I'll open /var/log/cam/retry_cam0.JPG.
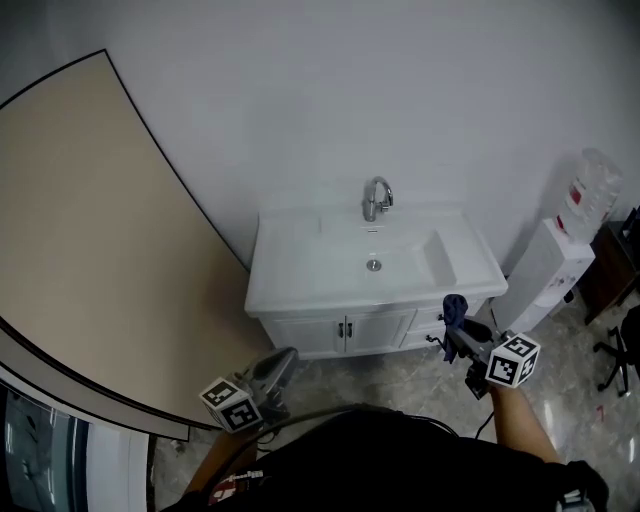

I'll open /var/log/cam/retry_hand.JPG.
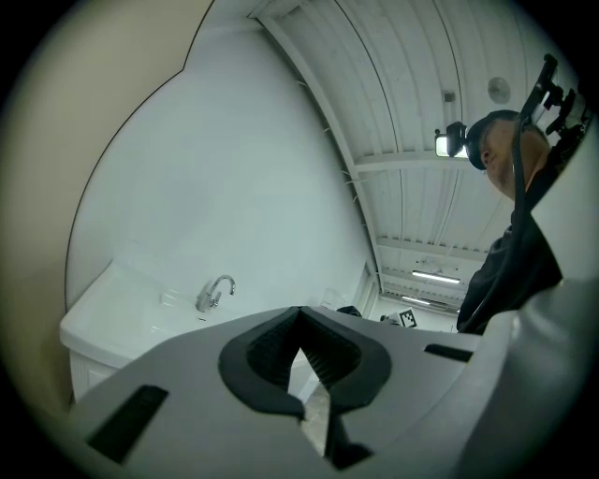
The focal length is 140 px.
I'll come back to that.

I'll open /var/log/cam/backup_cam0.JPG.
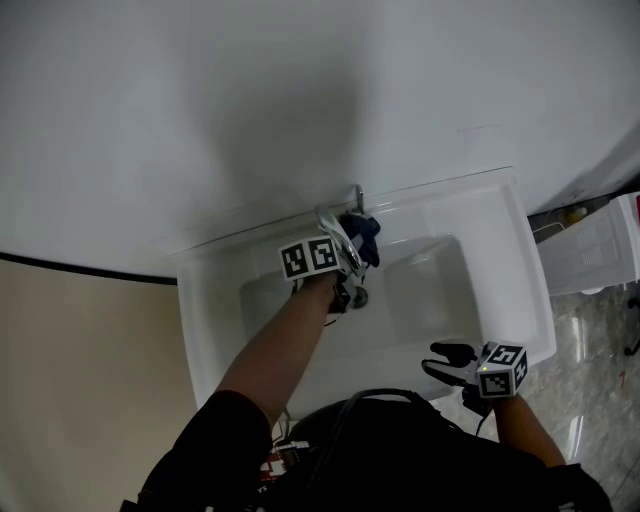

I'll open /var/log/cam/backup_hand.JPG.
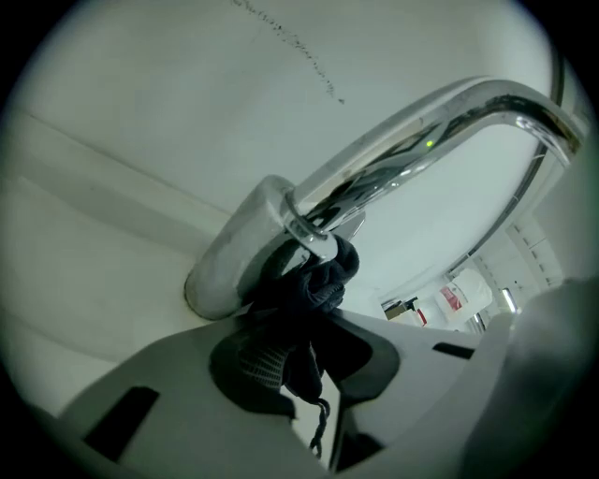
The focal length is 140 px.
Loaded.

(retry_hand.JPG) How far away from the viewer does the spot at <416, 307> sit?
4.38m

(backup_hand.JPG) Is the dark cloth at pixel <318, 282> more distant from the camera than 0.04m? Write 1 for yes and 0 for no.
1

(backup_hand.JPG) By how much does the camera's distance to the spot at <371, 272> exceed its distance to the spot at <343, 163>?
0.30m

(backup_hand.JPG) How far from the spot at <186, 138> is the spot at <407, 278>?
1.02m

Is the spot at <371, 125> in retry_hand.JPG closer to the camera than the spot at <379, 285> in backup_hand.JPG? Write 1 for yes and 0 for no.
0

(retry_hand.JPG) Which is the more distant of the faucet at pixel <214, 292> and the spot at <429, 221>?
The spot at <429, 221>

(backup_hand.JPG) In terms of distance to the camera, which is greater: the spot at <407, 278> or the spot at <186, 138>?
The spot at <407, 278>

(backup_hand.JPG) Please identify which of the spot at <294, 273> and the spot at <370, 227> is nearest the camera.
The spot at <294, 273>

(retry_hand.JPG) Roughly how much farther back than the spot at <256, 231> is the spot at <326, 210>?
0.62m

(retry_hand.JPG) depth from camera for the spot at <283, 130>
1.00m

